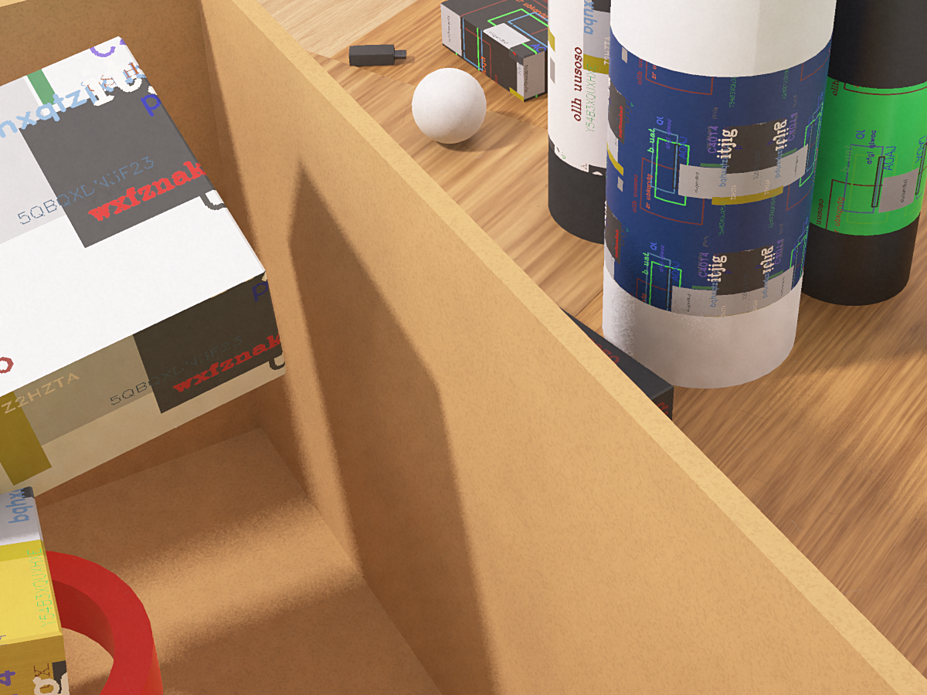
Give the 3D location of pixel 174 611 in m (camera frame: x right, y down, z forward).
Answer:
(-0.110, 0.100, 0.620)

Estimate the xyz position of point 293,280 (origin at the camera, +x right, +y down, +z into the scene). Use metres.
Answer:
(-0.061, -0.024, 0.582)

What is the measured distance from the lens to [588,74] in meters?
0.75

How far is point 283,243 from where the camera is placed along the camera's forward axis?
57.7 centimetres

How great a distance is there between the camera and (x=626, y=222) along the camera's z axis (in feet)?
2.25

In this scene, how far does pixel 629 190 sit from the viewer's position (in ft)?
2.21

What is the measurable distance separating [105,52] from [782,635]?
0.27 metres

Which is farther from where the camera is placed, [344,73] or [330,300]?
[344,73]

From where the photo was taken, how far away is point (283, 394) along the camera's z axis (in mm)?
648

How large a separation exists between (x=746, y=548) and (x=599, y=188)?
1.497ft

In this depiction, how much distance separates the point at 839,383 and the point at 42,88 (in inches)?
15.08

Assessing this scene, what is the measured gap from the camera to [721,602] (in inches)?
14.21

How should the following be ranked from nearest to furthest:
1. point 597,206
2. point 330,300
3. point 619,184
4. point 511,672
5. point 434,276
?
point 434,276 < point 511,672 < point 330,300 < point 619,184 < point 597,206

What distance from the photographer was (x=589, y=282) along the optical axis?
779 mm

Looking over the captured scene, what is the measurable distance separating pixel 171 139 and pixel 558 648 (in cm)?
18.3

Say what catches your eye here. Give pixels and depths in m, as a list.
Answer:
- ball [449,106]: 0.852 m

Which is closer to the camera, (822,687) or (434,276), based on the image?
(822,687)

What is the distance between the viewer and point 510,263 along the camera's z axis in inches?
16.48
